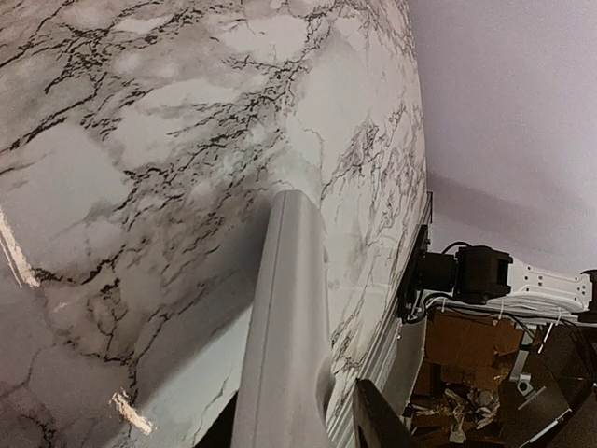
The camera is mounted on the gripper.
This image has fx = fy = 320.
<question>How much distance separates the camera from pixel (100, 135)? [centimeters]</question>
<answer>7.2cm</answer>
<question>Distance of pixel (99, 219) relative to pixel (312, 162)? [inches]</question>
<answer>4.9in</answer>
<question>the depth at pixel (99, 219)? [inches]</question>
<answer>2.9in</answer>
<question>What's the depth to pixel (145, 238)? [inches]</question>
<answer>3.5in</answer>
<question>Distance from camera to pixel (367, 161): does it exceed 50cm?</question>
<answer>no</answer>
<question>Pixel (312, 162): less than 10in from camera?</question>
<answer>yes</answer>
